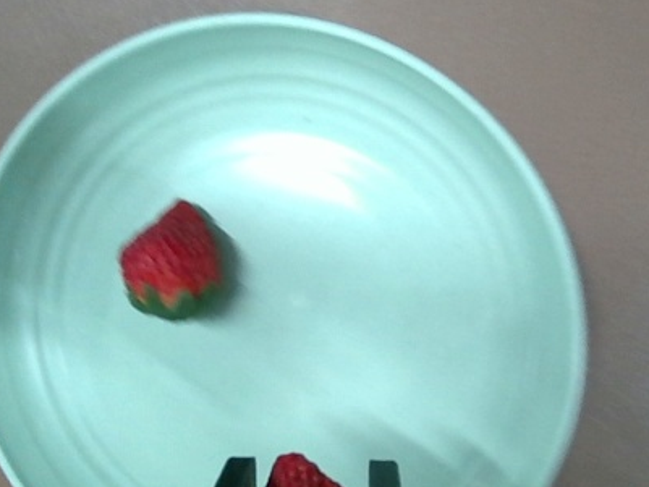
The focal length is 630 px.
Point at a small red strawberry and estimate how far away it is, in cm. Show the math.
Pixel: (170, 266)
Opposite edges: (132, 303), (211, 234)
Span in pixels = √((211 - 132)² + (303 - 234)²) = 105 px
Actual span ≈ 3.3 cm
Depth = focal length × actual span / span in pixels = 630 × 3.3 / 105 = 19.8 cm
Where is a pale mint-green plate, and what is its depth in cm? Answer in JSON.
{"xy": [400, 322], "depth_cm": 21.1}
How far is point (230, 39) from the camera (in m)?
0.189
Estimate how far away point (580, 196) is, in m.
0.202
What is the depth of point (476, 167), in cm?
19.2
